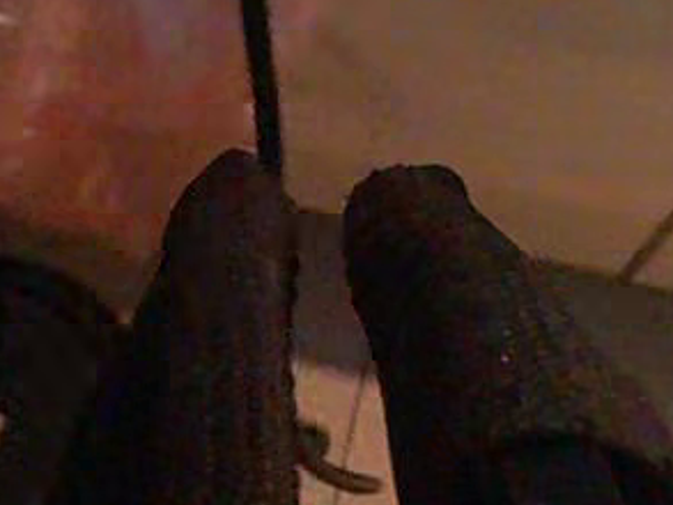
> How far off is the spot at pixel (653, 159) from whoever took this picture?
about 47 cm
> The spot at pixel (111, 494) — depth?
about 6 cm
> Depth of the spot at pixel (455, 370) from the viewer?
about 7 cm
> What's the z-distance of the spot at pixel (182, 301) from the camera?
about 7 cm
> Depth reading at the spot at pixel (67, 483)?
about 6 cm
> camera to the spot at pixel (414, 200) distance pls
about 9 cm
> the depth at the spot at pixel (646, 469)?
about 6 cm
